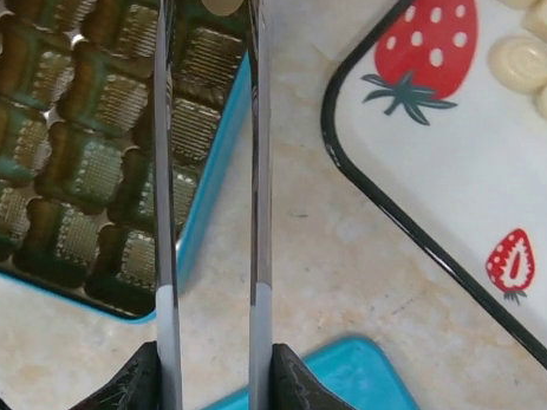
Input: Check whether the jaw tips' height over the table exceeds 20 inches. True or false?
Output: False.
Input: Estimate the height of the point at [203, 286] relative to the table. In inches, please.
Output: 0.0 inches.
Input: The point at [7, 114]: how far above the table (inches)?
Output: 0.9 inches.
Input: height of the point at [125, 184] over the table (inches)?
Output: 0.9 inches.
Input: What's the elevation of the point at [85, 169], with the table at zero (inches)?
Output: 0.8 inches.
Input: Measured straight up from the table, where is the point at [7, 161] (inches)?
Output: 0.8 inches.
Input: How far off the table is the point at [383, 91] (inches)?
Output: 0.0 inches.
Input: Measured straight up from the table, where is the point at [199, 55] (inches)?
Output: 0.7 inches.
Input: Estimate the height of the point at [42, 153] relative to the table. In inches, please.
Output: 1.0 inches.
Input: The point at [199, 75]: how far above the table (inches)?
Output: 0.7 inches.
